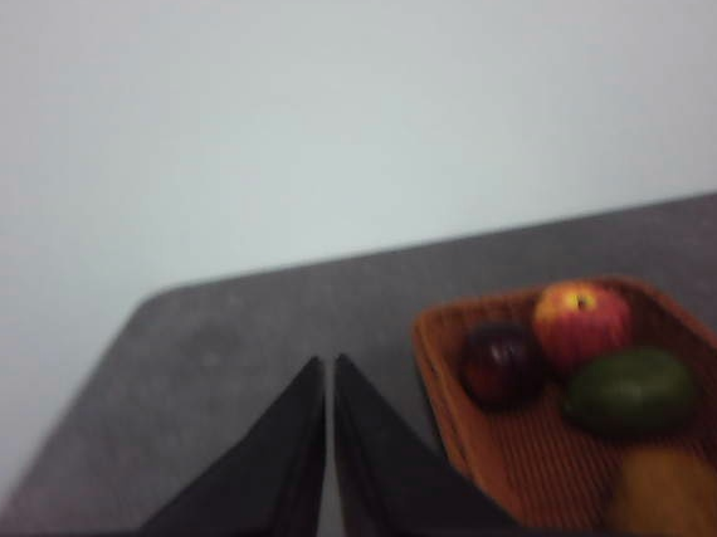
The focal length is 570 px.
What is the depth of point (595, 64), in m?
0.69
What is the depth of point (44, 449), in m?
0.49
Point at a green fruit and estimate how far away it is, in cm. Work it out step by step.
Pixel: (638, 391)
Edges: (617, 352), (638, 434)
Apparent size = √((638 − 617)² + (434 − 352)²) = 85 px
Physical size ≈ 5.1 cm
Distance from the camera = focal length × physical size / apparent size = 570 × 5.1 / 85 = 34.2 cm
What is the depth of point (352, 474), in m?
0.09
